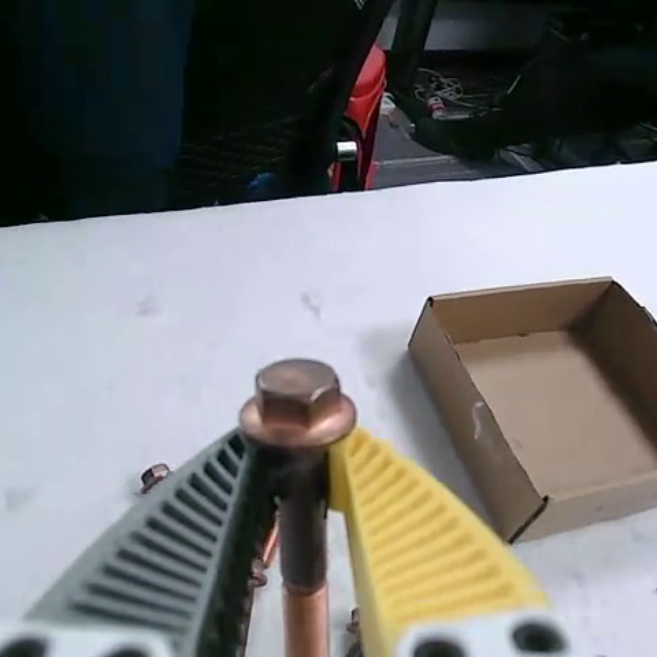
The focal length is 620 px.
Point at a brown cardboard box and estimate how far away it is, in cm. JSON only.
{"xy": [578, 418], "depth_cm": 41.2}
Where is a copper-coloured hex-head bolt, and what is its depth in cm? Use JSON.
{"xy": [297, 409], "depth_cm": 11.2}
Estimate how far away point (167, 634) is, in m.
0.075
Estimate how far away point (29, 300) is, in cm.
40.3
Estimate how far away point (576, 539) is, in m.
0.352
